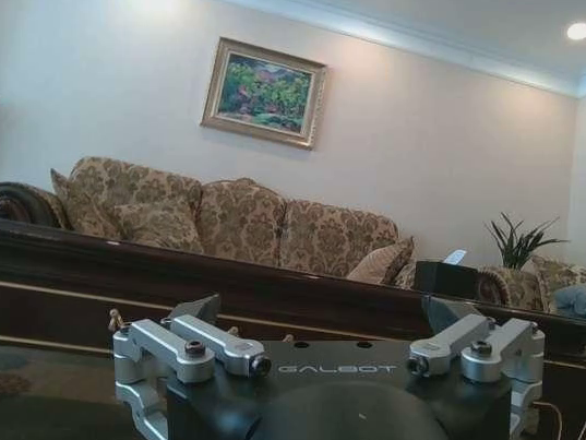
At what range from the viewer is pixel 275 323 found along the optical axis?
833mm

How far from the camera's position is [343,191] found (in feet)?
10.03

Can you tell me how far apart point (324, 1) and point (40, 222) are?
2.46m

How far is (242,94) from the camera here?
297.2 centimetres

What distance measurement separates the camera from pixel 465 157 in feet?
10.71

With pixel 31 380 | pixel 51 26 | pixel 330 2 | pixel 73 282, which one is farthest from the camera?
pixel 330 2

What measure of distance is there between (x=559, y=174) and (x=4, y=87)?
409.9 cm

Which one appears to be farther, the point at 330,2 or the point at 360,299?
the point at 330,2

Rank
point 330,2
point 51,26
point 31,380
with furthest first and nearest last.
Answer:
point 330,2, point 51,26, point 31,380

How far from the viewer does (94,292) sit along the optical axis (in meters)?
0.78

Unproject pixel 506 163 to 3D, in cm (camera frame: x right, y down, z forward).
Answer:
(169.9, -45.1, 333.0)

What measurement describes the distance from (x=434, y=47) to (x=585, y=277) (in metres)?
2.19

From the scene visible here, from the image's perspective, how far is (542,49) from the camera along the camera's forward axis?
3.26 metres

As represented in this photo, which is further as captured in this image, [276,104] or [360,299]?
[276,104]

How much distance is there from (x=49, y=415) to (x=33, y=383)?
0.27 m

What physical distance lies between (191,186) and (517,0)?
248.8 centimetres

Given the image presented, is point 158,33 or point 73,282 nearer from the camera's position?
point 73,282

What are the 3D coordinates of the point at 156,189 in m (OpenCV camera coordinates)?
(-0.801, -0.181, 2.520)

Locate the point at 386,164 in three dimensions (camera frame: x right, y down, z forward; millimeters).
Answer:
(694, -413, 3137)

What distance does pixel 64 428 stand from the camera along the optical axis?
1141mm

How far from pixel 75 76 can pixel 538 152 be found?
3500 millimetres

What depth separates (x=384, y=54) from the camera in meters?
3.21

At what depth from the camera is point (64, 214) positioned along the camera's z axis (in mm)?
1958
